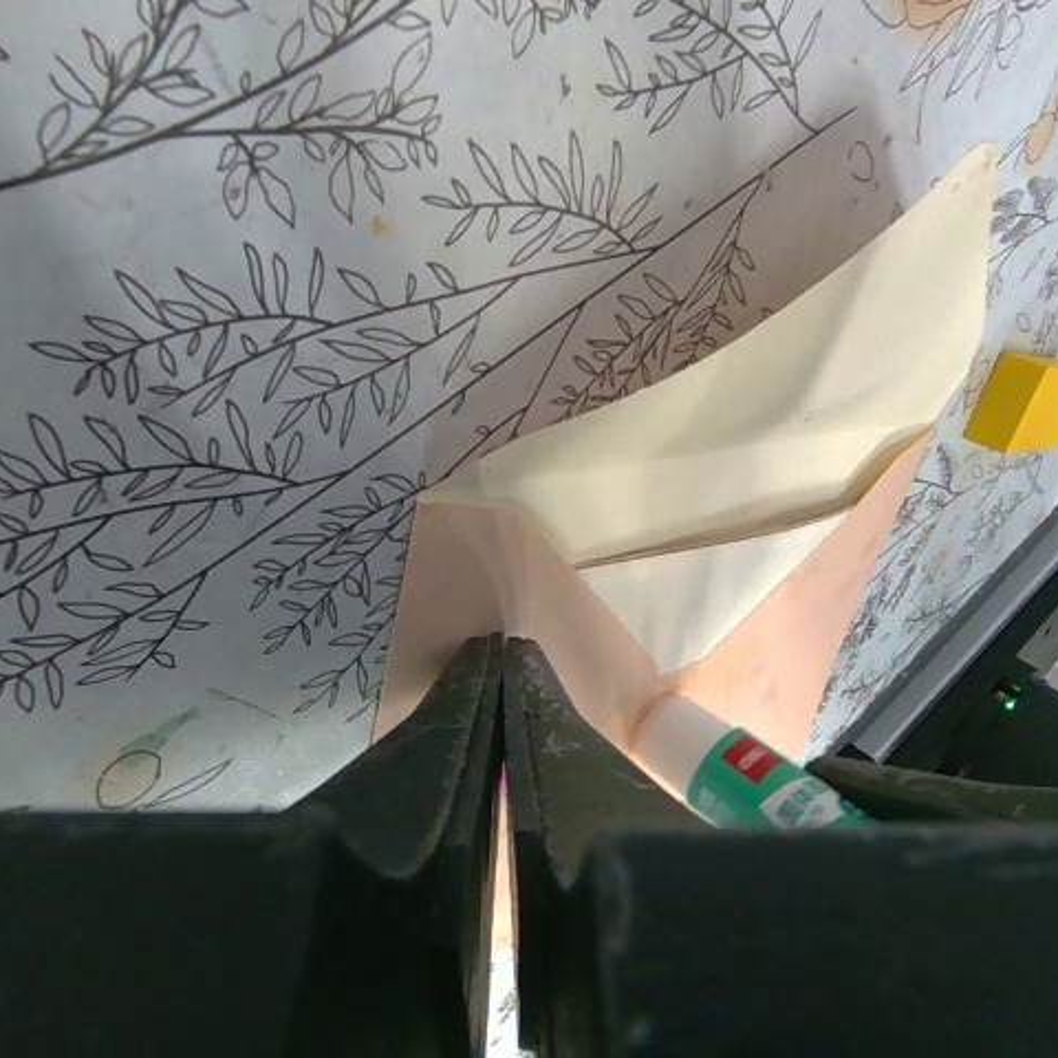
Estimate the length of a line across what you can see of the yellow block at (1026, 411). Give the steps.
Real size ≈ 2.6 cm
Endpoints: (1009, 452), (1050, 357)
Apparent size = √((1050 - 1009)² + (452 - 357)²) = 103 px
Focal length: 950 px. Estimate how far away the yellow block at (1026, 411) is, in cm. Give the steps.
Depth = focal length × real size / apparent size = 950 × 2.6 / 103 = 24.0 cm
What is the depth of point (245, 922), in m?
0.032
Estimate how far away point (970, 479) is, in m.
0.279
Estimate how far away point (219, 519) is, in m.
0.107
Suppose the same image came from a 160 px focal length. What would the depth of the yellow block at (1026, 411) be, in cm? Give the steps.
Depth = focal length × real size / apparent size = 160 × 2.6 / 103 = 4.0 cm
